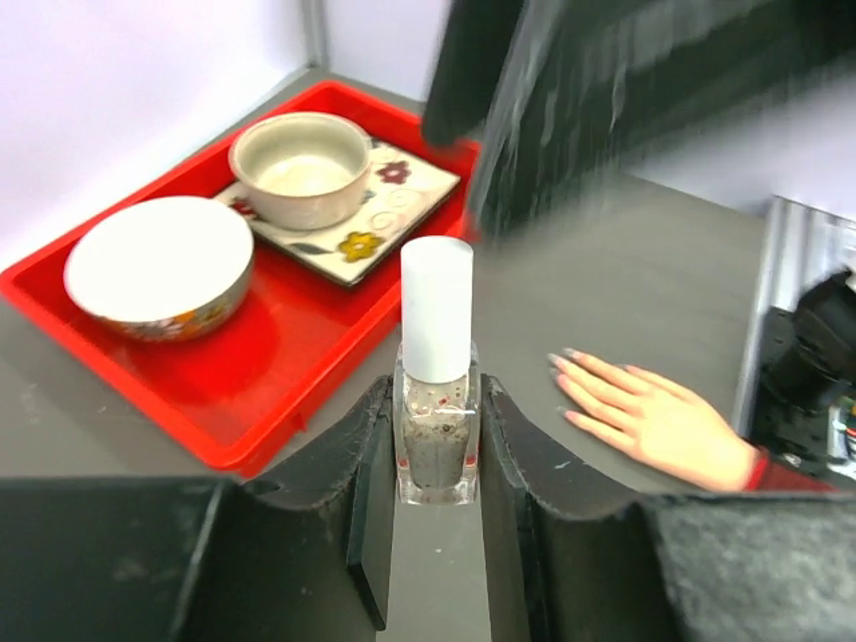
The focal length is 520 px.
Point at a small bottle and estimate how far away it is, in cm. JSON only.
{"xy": [438, 377], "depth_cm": 11.9}
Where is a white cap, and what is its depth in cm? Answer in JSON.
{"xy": [435, 261], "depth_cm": 10.6}
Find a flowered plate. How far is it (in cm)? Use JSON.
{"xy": [408, 187], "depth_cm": 61.4}
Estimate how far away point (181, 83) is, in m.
0.668
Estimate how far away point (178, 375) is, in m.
0.479
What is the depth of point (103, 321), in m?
0.429
